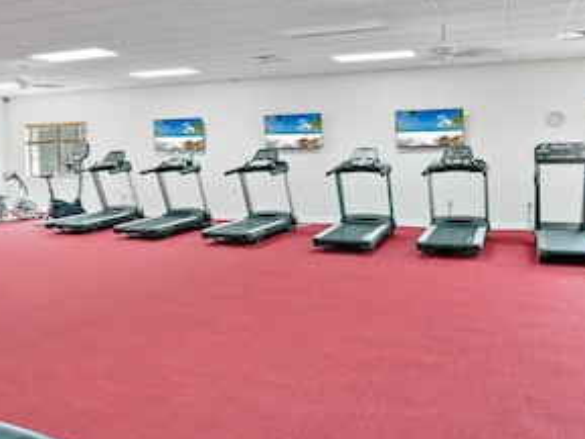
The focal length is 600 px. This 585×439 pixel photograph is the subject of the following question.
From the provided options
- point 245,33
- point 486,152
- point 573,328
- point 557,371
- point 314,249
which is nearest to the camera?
point 557,371

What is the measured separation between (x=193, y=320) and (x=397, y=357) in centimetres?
166

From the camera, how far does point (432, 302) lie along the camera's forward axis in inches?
215

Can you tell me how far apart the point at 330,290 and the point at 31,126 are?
9.82 m

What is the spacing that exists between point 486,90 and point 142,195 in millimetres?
6707

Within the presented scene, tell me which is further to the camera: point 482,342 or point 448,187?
point 448,187

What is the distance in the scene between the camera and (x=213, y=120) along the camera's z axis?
11403 millimetres

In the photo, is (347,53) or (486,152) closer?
(347,53)

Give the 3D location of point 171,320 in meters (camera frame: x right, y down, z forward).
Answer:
(-1.00, 0.81, 4.82)

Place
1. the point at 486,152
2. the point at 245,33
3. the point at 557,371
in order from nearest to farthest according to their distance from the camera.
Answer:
the point at 557,371 < the point at 245,33 < the point at 486,152

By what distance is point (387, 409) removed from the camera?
3.31 metres

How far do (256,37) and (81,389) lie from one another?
474 cm

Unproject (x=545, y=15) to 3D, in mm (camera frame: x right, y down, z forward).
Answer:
(2490, -2062, 6213)

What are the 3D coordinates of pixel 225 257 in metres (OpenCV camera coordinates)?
(-0.88, 0.47, 7.58)

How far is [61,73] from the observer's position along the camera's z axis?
9255 millimetres

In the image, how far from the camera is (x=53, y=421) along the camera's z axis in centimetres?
305

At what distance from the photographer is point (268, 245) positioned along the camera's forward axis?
8.54m

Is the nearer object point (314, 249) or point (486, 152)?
point (314, 249)

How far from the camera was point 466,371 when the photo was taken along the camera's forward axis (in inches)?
152

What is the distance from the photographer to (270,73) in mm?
10342

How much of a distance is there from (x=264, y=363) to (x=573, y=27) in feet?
17.7

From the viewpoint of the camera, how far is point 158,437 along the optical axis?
9.57ft

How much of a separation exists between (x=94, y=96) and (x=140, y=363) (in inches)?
377
